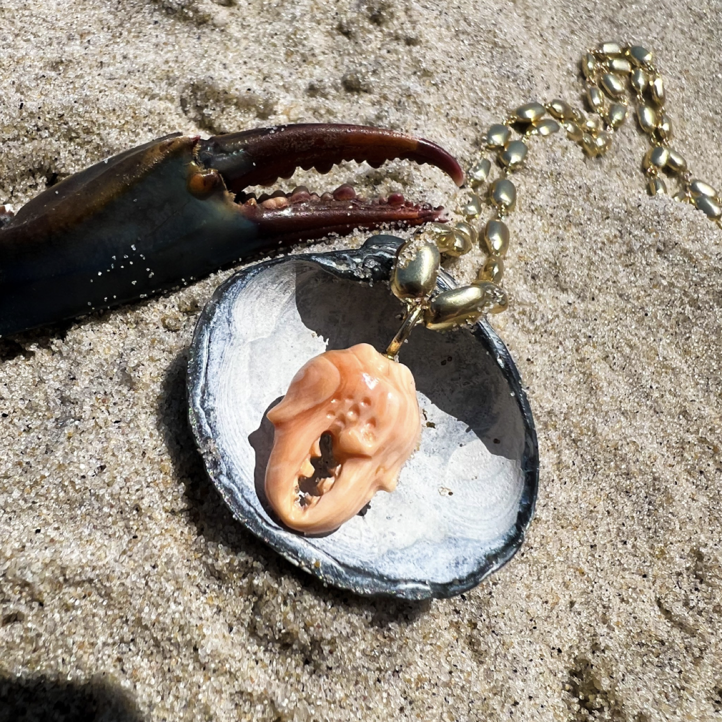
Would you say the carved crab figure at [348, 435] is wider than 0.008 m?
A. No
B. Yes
B.
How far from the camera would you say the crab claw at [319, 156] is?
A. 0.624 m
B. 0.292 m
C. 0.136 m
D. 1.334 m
C.
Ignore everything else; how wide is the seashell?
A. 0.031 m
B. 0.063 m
B.
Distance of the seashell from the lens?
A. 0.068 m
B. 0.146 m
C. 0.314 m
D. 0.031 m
B.
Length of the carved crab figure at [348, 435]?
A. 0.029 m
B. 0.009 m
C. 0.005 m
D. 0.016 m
A.
